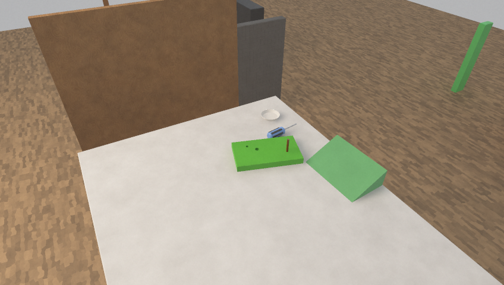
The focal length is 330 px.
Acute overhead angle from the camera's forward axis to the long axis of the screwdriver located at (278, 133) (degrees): 53 deg
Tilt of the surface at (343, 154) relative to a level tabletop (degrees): 25 deg
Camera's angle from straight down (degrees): 52 deg
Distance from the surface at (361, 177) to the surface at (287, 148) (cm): 17.9cm
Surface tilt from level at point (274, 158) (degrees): 0 deg
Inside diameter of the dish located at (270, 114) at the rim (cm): 5.1cm
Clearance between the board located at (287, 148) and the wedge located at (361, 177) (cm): 0.7cm
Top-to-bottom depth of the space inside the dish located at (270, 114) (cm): 0.7cm
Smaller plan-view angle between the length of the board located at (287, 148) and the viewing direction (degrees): 79 deg
